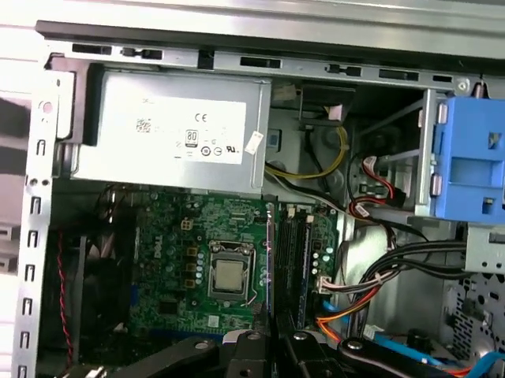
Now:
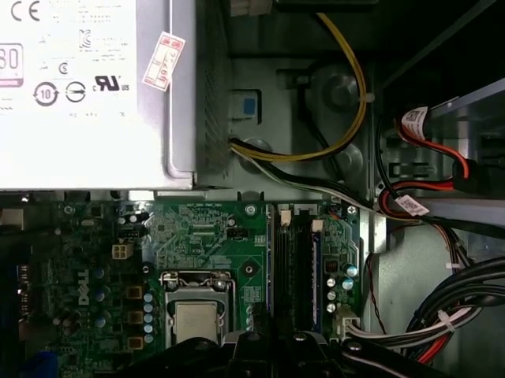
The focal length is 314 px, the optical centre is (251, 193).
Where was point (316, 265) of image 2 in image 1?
[307, 244]
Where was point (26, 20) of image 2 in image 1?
[200, 121]
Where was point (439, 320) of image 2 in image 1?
[375, 278]
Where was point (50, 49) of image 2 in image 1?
[209, 133]
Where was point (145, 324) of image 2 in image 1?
[197, 272]
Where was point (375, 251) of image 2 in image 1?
[346, 239]
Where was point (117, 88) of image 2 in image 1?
[234, 151]
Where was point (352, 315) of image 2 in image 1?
[327, 276]
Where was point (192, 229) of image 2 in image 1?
[231, 215]
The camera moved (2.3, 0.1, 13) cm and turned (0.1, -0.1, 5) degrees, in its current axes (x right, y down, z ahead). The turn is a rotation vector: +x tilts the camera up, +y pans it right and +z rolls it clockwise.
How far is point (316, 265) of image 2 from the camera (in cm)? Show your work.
In image 1: (307, 244)
Lens distortion: small
Without the rotation = (307, 244) rotated by (-0.1, 0.1, -5) degrees = (312, 239)
Parallax in y = 239 − 265 = -26 px
Pixels from centre = 239 − 193 = 46 px
Depth = (focal length × move down − pixels from centre × move ahead) ÷ parallax = (314 × 0.1 − 46 × 13) ÷ (-26) = (31.4 − 598) ÷ (-26) = -566.6 ÷ (-26) = 21.8 cm
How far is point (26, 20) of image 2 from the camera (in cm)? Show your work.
In image 1: (200, 121)
Lens distortion: small
Without the rotation = (200, 121) rotated by (-0.1, 0.1, -5) degrees = (195, 126)
Parallax in x = 195 − 26 = 169 px
Pixels from centre = 195 − 251 = -56 px
Depth = (focal length × move right − pixels from centre × move ahead) ÷ parallax = (314 × 2.3 − (-56) × 13) ÷ 169 = (722.2 − (-728)) ÷ 169 = 1450.2 ÷ 169 = 8.6 cm
